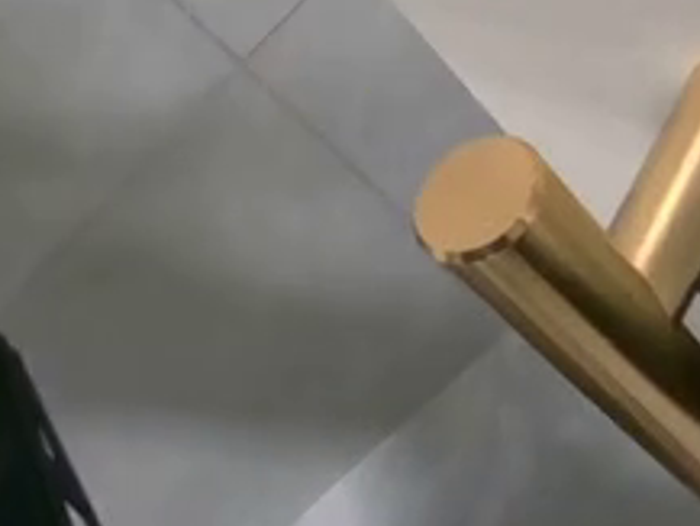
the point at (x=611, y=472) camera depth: 86.8 centimeters
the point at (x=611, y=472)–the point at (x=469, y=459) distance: 12.6 centimeters
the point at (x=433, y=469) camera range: 96.4 centimeters
